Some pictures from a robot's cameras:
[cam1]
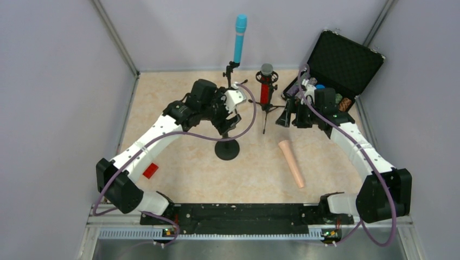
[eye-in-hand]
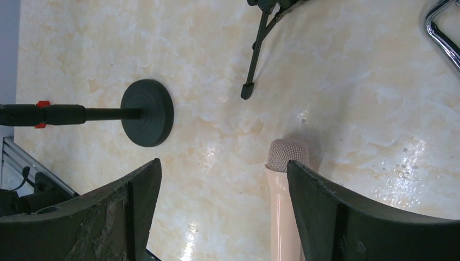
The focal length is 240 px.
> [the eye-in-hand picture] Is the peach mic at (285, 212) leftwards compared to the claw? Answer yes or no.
No.
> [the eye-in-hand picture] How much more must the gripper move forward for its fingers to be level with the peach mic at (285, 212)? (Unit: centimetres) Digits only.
1.7
